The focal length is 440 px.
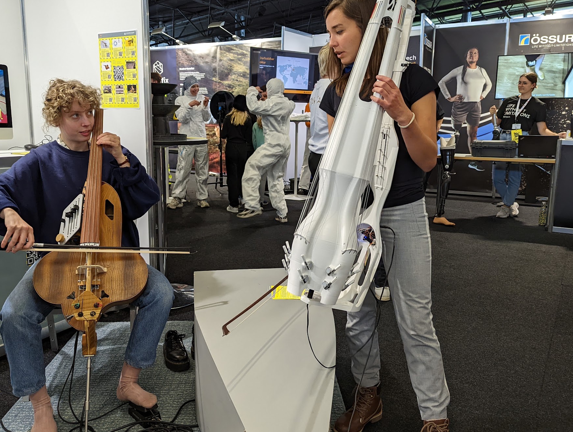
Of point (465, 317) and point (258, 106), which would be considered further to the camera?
point (258, 106)

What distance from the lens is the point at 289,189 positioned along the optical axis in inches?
286

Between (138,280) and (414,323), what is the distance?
918mm

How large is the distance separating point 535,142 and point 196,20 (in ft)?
37.5

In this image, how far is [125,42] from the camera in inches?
92.2

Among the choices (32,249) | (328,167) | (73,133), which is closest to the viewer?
(328,167)

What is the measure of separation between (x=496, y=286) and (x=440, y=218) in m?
1.98

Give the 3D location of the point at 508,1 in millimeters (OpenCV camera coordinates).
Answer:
(5672, -5479, 11352)

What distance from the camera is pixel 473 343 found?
90.4 inches

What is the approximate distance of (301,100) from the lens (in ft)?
20.7

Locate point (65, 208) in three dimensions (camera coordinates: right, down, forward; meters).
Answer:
(-0.85, -0.03, 1.67)

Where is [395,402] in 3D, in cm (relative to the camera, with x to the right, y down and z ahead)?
(43, 74, 179)

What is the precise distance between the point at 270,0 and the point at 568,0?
7.70 metres

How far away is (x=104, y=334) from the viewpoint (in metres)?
2.26

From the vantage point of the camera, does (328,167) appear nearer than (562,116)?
Yes

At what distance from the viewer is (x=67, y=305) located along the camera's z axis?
1.38 metres

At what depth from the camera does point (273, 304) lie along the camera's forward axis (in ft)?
5.28

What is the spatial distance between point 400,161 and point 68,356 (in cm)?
173

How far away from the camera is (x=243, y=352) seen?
131 centimetres

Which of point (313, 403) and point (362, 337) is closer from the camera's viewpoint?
point (313, 403)

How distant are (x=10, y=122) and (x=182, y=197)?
384 centimetres

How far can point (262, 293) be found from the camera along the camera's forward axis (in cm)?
168

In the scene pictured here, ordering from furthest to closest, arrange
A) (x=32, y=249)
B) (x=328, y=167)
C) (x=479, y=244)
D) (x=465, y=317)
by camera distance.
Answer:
(x=479, y=244)
(x=465, y=317)
(x=32, y=249)
(x=328, y=167)
